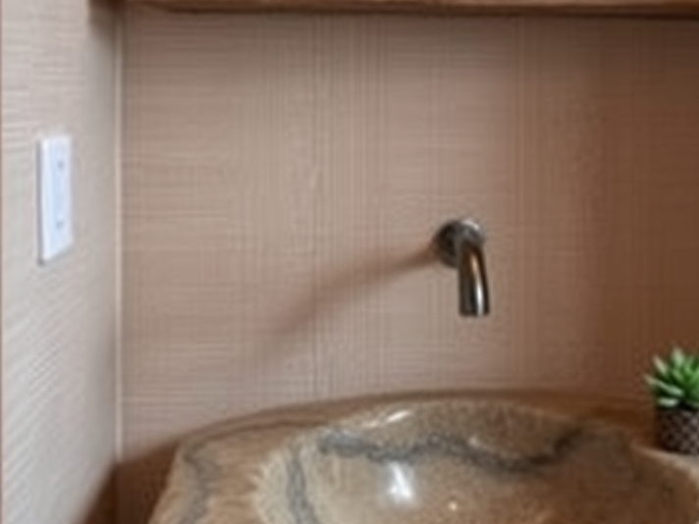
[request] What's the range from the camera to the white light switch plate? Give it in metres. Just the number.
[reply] 1.56
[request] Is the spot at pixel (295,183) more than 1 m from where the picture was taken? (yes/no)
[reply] yes
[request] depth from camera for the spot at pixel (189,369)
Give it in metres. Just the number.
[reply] 1.91
